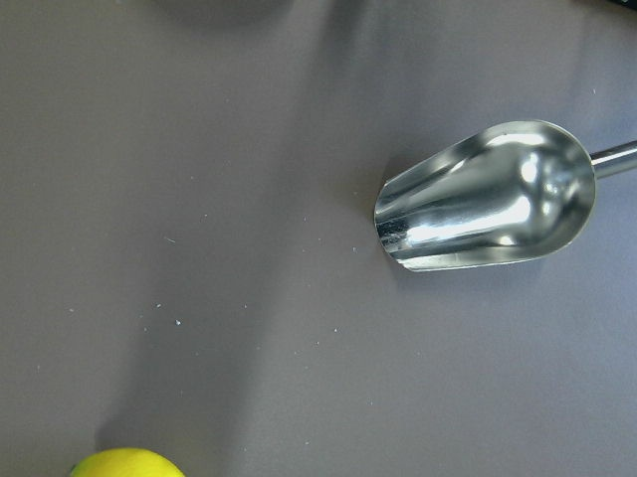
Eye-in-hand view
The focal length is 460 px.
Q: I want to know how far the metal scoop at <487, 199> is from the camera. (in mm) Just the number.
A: 319
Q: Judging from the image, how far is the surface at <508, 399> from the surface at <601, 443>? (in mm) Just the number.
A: 80
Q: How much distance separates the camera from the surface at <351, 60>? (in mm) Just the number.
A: 350
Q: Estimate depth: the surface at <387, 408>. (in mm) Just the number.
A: 344
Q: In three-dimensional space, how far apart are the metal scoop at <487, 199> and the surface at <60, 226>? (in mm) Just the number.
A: 311
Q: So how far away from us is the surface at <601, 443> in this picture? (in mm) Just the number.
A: 347
